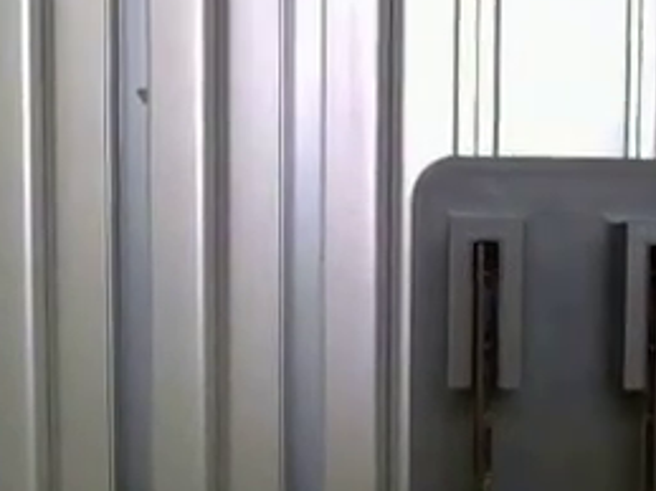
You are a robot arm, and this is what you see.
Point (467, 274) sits 20.1 cm from the camera.
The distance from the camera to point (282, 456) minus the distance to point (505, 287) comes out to 3.5 cm.
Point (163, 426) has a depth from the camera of 23.9 cm.
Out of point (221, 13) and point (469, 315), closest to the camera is point (469, 315).
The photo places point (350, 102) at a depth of 23.5 cm.
